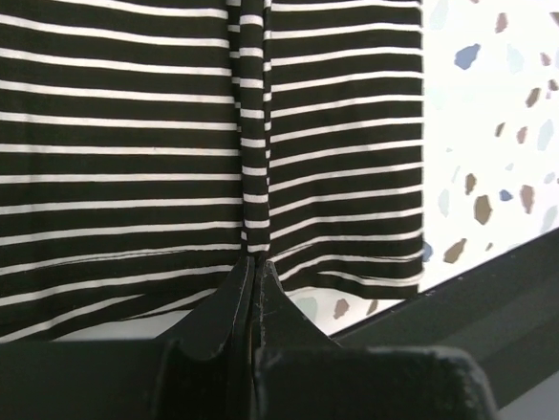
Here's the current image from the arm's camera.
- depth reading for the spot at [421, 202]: 0.183 m.
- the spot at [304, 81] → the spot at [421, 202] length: 0.082 m.
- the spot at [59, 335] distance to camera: 0.148 m.
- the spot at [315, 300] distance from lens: 0.187 m.
